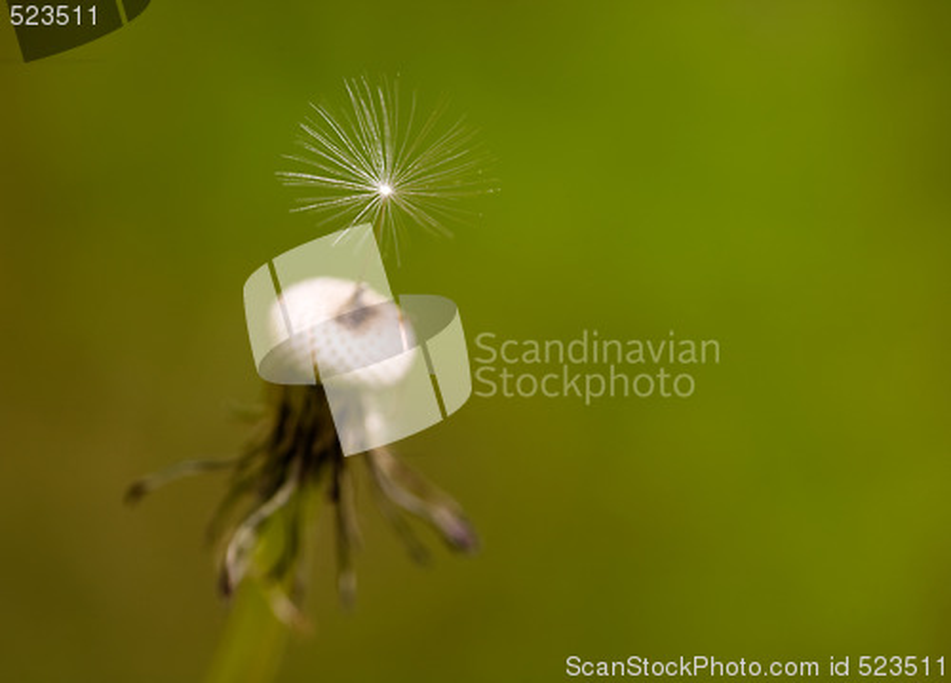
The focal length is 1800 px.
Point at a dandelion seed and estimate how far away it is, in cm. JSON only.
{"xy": [387, 164], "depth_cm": 11.7}
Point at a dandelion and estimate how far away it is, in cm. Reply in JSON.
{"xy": [310, 468], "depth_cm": 10.2}
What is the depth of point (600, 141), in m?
0.169
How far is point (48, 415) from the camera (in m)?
0.167
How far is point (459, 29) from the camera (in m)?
0.158
